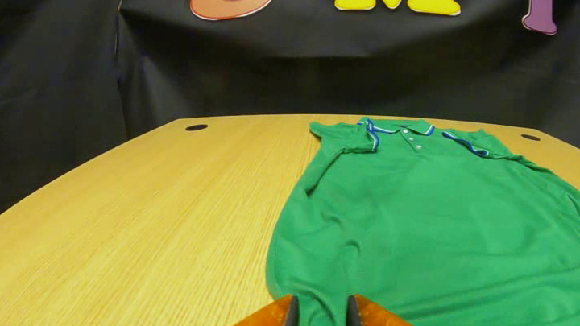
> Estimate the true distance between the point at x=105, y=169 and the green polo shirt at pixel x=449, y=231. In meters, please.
About 0.526 m
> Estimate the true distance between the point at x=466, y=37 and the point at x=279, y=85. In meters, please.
About 0.566 m
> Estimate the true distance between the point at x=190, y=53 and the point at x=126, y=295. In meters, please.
About 0.782 m
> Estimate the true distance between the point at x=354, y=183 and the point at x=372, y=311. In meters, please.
About 0.188 m
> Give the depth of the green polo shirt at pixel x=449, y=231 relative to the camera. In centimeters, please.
About 18.5 cm
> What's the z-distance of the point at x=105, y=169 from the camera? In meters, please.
About 0.390 m
